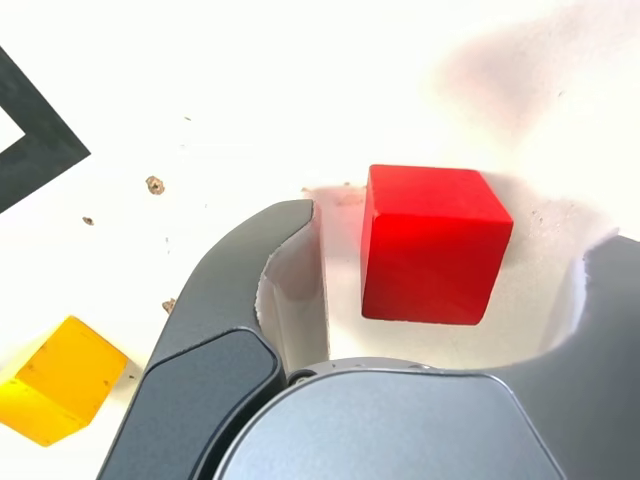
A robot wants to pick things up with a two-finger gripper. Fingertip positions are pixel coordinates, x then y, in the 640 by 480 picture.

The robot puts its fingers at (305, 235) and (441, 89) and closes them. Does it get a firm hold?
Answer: No

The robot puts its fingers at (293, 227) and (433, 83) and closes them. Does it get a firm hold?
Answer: No

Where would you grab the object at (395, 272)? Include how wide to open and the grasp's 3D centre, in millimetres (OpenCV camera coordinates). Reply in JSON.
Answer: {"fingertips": [[338, 247], [509, 199]], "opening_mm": 62, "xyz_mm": [37, -6, 141]}

